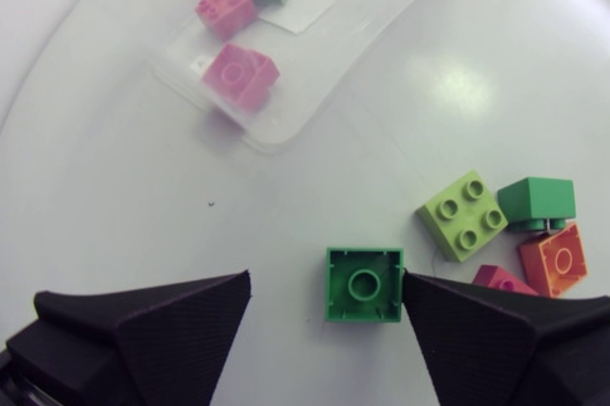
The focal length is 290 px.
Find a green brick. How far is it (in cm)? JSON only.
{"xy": [364, 269], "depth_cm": 11.5}
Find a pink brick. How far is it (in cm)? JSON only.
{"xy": [240, 76], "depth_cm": 12.9}
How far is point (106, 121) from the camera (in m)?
0.17
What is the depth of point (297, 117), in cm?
14.9
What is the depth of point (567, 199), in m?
0.10
